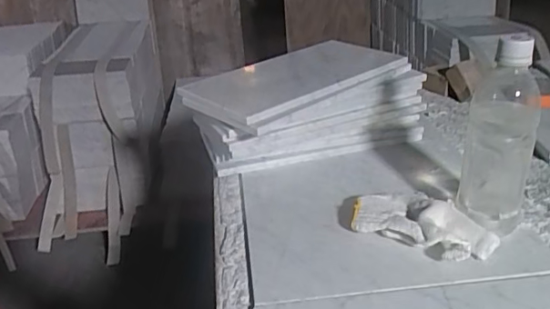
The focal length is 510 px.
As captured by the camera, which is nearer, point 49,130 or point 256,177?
point 256,177

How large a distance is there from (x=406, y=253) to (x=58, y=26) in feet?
7.906

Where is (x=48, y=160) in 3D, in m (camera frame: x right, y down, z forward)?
(-0.768, 0.020, 1.737)

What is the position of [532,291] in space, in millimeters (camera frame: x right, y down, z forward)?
(240, 128, 477)

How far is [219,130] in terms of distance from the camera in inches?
26.08

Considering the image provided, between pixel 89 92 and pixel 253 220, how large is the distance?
128.3 cm

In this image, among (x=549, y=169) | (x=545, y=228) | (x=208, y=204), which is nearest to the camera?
(x=545, y=228)

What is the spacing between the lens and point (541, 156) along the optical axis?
2.270 ft

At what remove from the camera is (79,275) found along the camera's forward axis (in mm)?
1768

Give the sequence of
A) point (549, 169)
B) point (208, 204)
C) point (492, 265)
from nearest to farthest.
1. point (492, 265)
2. point (549, 169)
3. point (208, 204)

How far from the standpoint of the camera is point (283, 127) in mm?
657

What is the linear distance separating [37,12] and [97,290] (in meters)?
1.503

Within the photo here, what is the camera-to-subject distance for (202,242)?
1.692 meters

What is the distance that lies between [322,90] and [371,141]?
0.138 meters

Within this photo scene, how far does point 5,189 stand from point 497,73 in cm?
168.4

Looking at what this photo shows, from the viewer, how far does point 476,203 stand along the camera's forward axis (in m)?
0.562

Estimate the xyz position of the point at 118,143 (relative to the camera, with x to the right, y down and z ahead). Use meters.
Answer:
(-0.525, -0.038, 1.720)

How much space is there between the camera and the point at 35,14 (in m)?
2.549

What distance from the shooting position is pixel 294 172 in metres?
0.696

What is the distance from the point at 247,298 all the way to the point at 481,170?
0.888ft

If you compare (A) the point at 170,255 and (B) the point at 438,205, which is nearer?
(B) the point at 438,205

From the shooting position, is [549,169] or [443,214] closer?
[443,214]

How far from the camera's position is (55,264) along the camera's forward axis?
176.7 centimetres
